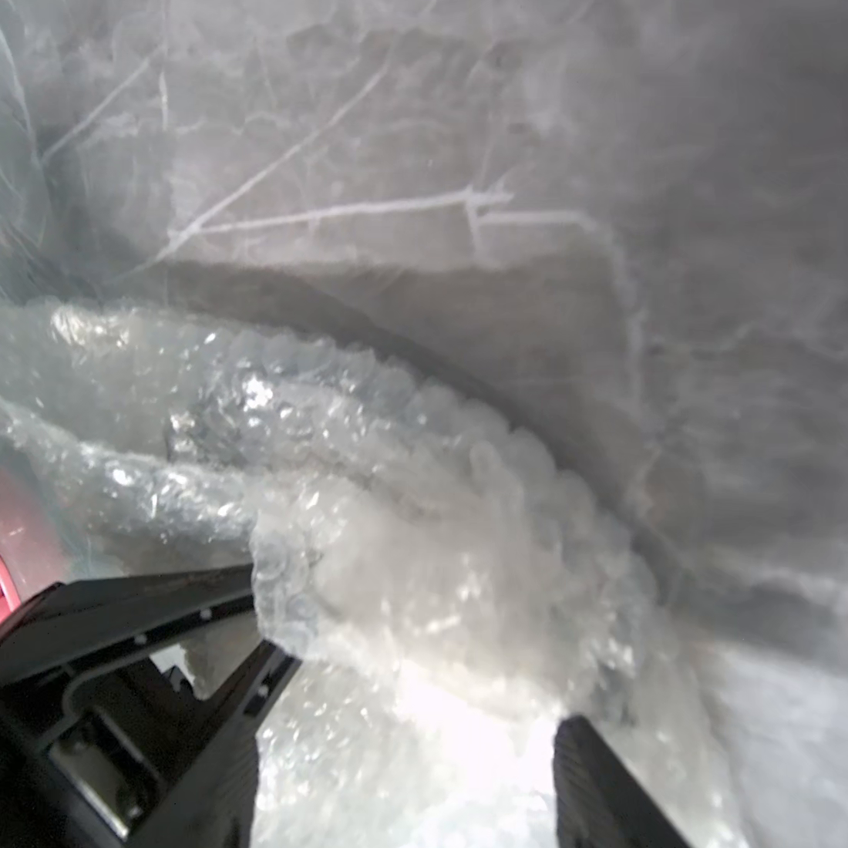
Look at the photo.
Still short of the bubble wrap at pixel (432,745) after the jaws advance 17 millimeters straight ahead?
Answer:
Yes.
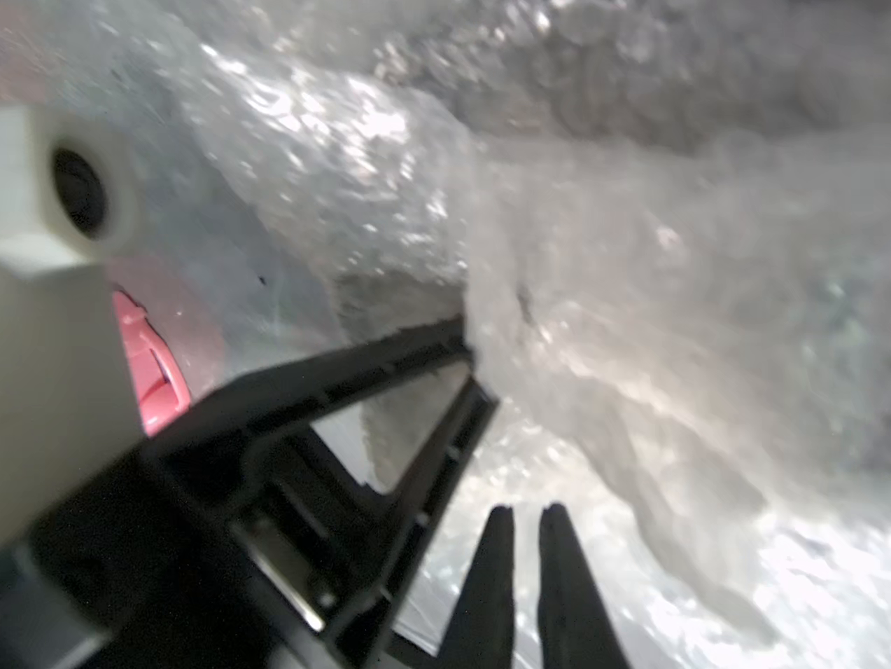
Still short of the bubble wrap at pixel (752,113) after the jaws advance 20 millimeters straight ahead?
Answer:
Yes.
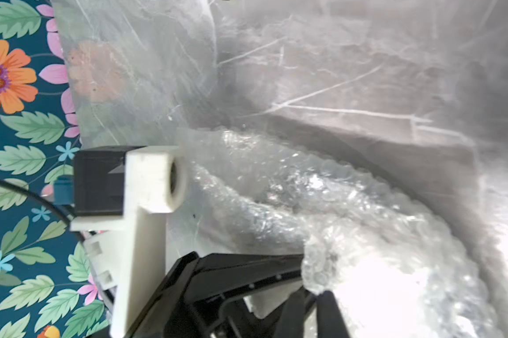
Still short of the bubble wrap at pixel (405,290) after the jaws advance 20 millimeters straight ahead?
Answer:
Yes.
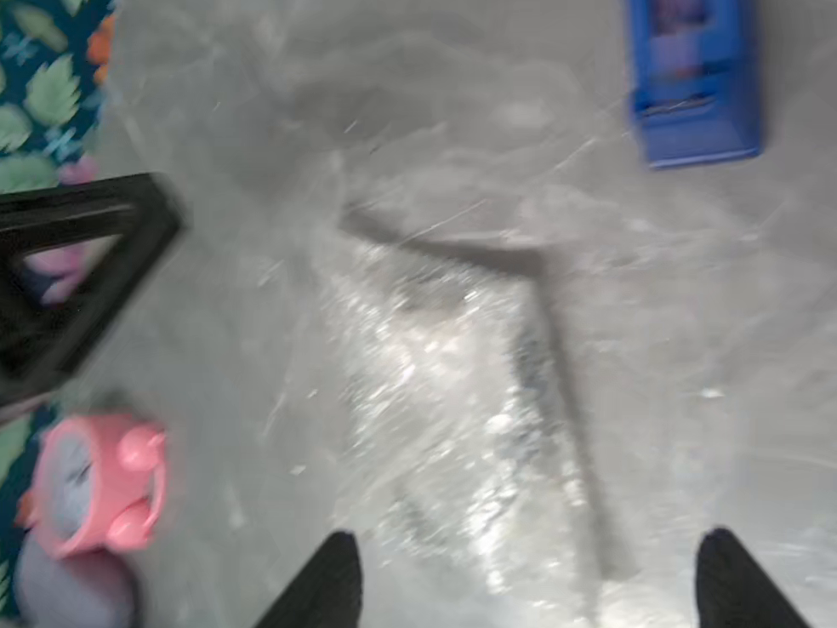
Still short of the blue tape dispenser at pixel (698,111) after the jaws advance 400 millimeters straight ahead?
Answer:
No.
